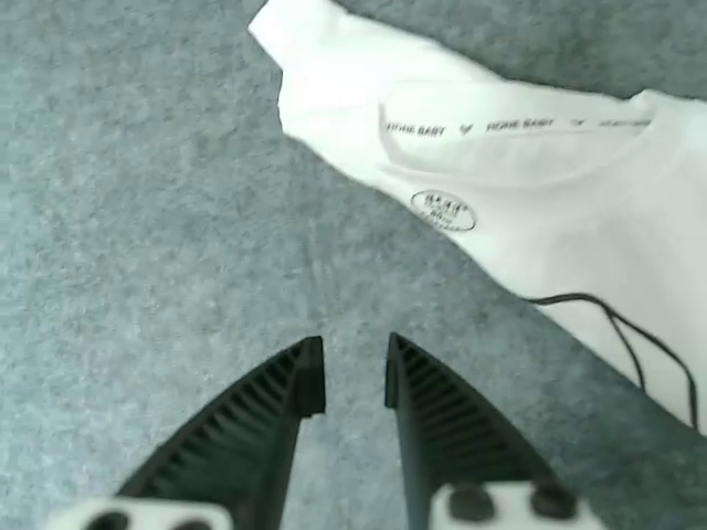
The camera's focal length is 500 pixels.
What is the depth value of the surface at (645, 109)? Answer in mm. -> about 223 mm
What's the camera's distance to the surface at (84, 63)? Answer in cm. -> about 29.4 cm
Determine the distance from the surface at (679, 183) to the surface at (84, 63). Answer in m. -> about 0.320 m
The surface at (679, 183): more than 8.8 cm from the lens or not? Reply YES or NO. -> YES
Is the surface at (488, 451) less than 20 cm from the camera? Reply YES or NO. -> YES
